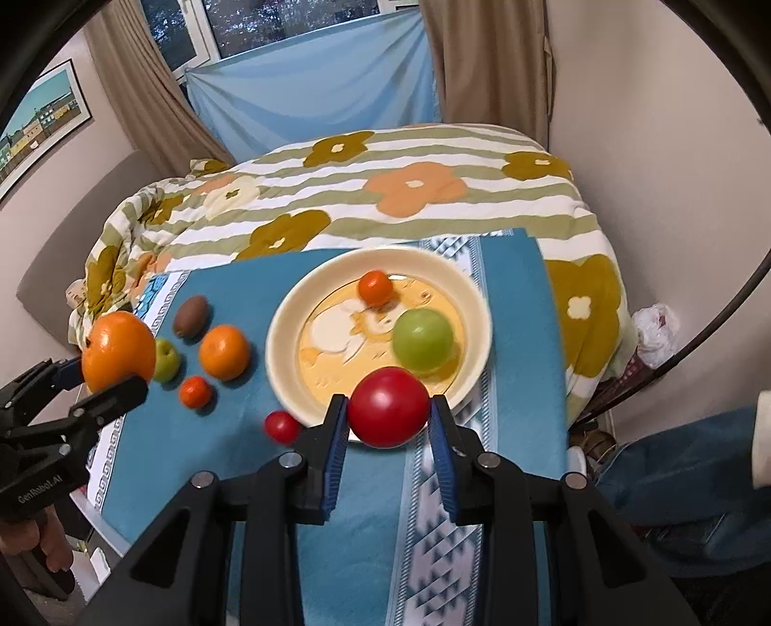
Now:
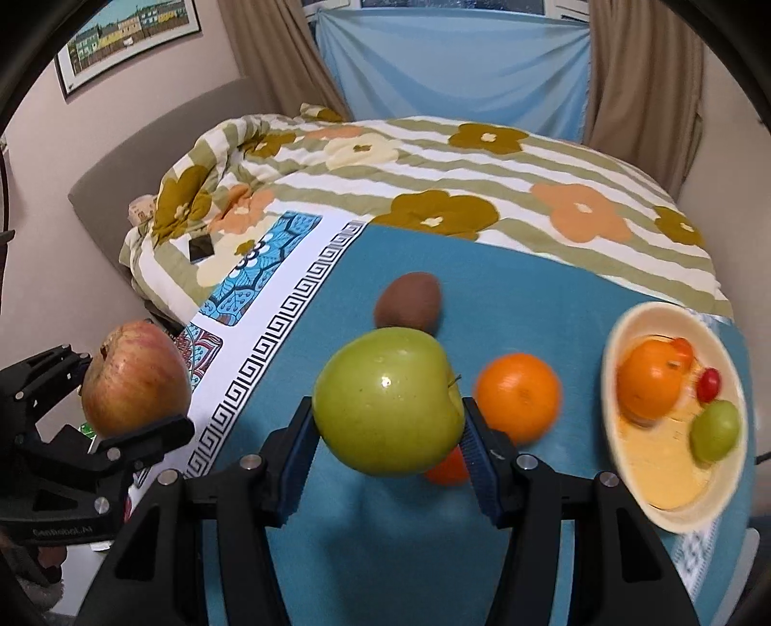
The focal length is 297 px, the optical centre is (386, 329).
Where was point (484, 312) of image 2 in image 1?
[234, 307]
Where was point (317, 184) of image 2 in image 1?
[200, 237]
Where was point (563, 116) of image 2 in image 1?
[418, 101]
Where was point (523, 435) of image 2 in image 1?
[218, 371]
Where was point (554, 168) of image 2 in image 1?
[394, 156]
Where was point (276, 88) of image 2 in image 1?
[166, 153]
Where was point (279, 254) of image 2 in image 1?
[146, 307]
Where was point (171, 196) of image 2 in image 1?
[95, 277]
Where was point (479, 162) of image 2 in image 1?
[324, 175]
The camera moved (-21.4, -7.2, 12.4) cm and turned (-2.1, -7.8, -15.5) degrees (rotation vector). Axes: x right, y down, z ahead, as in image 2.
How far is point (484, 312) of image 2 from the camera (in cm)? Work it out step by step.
Same point in image 1: (234, 307)
Lens distortion: too large to triangulate
Depth ≈ 24.3 cm
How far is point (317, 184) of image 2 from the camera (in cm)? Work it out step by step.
Same point in image 1: (200, 237)
Lens distortion: too large to triangulate
Depth ≈ 78.9 cm
